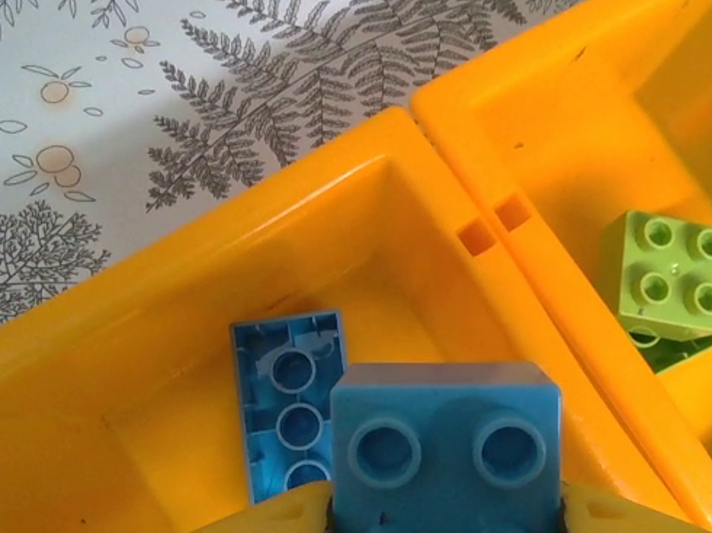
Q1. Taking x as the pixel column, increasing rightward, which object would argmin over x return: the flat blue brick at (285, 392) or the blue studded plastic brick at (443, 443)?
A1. The flat blue brick.

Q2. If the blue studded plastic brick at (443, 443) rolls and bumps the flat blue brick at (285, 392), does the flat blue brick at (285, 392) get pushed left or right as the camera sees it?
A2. Left.

